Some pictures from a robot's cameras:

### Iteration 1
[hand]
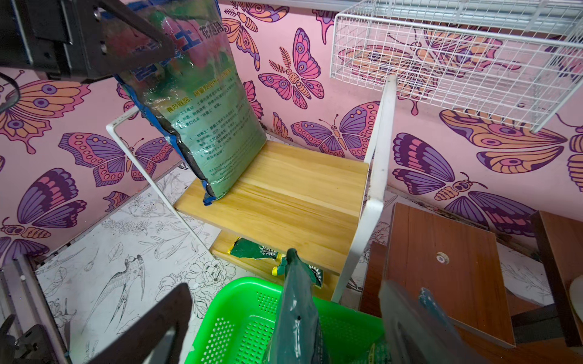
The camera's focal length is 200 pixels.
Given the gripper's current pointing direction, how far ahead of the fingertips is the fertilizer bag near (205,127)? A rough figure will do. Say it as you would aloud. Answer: twenty-one centimetres

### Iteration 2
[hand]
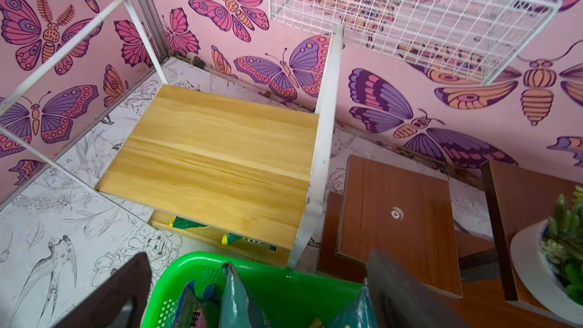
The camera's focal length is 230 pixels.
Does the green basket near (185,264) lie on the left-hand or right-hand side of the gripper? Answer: left
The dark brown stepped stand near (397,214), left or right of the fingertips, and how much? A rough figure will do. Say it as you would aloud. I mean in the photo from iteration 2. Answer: twenty centimetres right
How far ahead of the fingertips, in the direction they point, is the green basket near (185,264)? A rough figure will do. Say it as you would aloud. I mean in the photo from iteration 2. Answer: eighteen centimetres
